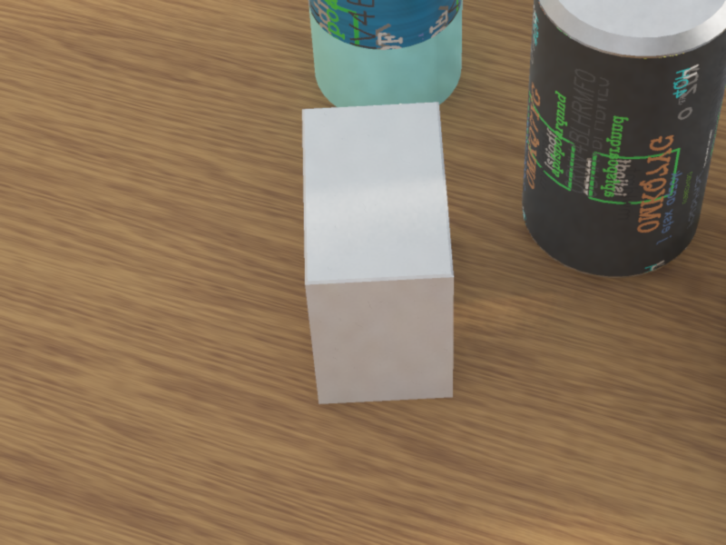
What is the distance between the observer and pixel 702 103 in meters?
0.531

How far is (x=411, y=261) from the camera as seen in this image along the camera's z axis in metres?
0.518

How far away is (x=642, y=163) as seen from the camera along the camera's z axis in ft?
1.783

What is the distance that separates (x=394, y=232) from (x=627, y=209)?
3.54 inches

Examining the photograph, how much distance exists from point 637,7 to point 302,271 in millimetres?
167

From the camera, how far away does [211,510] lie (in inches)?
21.59

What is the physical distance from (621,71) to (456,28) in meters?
0.136

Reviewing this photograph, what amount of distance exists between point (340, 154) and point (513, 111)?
127mm

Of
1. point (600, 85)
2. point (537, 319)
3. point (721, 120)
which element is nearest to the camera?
point (600, 85)

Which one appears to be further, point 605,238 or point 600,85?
point 605,238

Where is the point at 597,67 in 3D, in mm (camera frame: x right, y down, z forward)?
(74, -64, 513)

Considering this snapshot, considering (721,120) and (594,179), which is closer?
(594,179)

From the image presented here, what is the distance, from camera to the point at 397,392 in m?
0.567

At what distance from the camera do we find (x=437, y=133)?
550 mm

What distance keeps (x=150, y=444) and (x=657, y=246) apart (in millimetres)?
192

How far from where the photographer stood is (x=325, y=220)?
530 mm

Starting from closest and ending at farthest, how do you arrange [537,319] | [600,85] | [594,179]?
1. [600,85]
2. [594,179]
3. [537,319]

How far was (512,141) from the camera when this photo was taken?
0.642m

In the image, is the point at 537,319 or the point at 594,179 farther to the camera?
the point at 537,319

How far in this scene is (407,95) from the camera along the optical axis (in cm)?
64.1

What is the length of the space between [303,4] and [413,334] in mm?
208

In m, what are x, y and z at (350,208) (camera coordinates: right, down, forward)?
(-0.004, -0.021, 0.532)

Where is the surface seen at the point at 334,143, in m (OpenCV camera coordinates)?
(-0.010, -0.043, 0.549)
